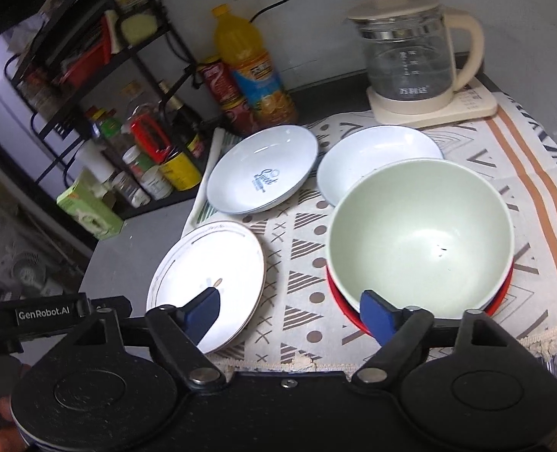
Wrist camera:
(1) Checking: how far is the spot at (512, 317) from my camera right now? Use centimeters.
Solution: About 20.1 centimeters.
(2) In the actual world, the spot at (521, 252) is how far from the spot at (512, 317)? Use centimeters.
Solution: About 7.5 centimeters.
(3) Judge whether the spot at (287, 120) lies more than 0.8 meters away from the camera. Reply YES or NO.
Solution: NO.
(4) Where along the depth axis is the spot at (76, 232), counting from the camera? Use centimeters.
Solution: About 117.7 centimeters.
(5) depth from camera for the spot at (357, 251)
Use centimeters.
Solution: About 25.1 centimeters.
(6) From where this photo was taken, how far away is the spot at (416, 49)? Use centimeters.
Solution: About 30.2 centimeters.
